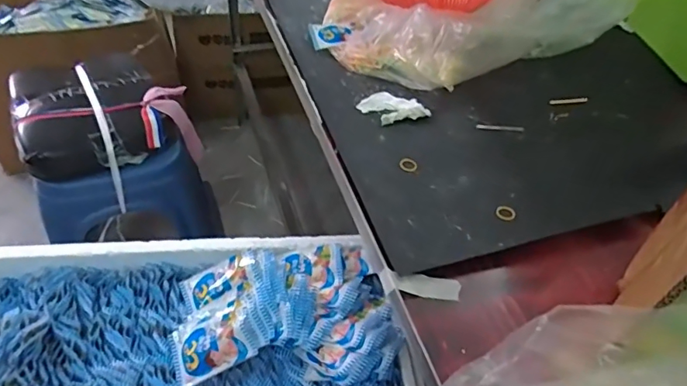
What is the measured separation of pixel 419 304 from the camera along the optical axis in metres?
0.490

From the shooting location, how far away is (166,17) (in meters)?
1.448

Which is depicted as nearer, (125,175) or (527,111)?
(527,111)

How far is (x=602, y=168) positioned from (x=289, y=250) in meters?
0.436

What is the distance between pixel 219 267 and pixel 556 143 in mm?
492

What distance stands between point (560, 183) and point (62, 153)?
0.814 metres

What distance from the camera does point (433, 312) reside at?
1.601ft

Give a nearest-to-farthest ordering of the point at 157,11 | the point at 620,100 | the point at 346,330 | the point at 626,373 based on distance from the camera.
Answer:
the point at 626,373
the point at 346,330
the point at 620,100
the point at 157,11

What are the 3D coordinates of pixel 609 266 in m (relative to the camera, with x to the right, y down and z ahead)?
(0.291, 0.080, 0.545)

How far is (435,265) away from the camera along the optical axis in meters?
0.512

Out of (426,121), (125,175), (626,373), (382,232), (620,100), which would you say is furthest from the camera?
(125,175)

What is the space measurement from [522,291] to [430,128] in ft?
0.880

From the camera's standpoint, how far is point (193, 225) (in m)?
1.127

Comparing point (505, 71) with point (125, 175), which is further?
point (125, 175)

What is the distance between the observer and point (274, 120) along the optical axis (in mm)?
1667

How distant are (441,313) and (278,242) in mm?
294

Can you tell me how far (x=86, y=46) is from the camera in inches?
51.41

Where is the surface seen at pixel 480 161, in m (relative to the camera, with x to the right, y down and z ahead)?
(0.181, -0.042, 0.658)

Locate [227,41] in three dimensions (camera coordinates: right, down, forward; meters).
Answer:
(-0.358, -0.468, 1.536)

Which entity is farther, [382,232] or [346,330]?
[346,330]

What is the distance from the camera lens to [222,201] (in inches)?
58.70

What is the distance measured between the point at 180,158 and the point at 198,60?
68.9 centimetres

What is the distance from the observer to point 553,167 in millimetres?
653
